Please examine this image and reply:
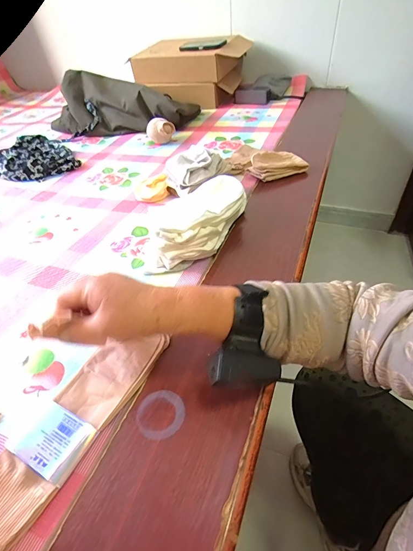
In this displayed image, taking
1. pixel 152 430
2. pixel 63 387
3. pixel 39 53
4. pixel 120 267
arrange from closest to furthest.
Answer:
pixel 152 430
pixel 63 387
pixel 120 267
pixel 39 53

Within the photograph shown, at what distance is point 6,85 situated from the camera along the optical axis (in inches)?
64.45

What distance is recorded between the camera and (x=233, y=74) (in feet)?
3.645

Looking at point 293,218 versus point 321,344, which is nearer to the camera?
point 321,344

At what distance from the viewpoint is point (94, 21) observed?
5.790ft

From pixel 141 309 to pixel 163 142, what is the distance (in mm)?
786

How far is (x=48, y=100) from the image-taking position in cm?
150.1

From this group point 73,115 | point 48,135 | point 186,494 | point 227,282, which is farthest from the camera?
point 48,135

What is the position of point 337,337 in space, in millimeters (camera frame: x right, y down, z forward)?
(130, 62, 307)

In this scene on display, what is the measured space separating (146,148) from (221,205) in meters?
0.523

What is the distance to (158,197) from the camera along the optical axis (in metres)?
0.679

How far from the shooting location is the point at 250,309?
29.7cm

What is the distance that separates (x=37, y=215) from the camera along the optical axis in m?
0.691

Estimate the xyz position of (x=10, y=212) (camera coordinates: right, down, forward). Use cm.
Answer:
(-46.2, -14.8, 71.3)

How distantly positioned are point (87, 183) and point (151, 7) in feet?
4.511

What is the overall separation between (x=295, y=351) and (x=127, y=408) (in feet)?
0.627

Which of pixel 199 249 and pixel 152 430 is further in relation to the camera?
pixel 199 249

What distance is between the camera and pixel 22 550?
25.8 cm

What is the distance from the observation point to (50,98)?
149.9 cm

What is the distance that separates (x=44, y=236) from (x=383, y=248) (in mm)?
1528

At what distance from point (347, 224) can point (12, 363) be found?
166.1 cm

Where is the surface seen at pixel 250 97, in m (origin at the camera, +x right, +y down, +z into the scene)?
(0.165, -0.675, 1.150)

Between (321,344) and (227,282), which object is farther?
(227,282)
